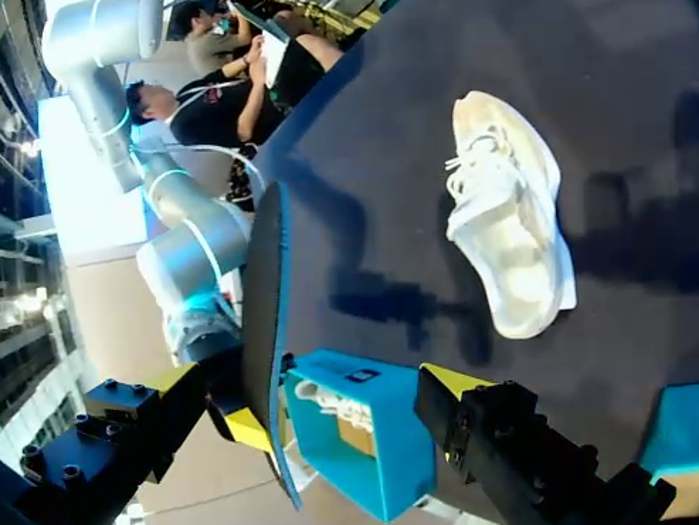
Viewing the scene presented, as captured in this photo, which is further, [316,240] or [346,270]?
[316,240]

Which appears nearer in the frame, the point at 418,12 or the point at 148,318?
the point at 418,12

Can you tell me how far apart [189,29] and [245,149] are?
1089mm

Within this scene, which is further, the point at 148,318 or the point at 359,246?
the point at 148,318

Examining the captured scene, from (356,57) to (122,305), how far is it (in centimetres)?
225.4

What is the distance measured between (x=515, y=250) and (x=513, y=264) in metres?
0.017

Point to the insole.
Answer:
(263, 319)

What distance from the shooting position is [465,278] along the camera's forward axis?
16.50 inches

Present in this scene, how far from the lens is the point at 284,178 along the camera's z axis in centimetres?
81.5

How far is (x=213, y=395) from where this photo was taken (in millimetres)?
233

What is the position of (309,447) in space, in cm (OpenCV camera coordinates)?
(-9.5, 51.6, 71.7)

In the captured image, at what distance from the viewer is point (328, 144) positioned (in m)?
0.628

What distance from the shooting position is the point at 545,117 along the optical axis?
274mm

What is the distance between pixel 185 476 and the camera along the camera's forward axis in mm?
1713

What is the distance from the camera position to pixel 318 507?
168.7 centimetres

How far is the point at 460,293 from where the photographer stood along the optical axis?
16.99 inches

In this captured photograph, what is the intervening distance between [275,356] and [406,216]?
378 mm

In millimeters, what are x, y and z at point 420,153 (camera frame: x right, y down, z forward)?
(115, -169, 443)
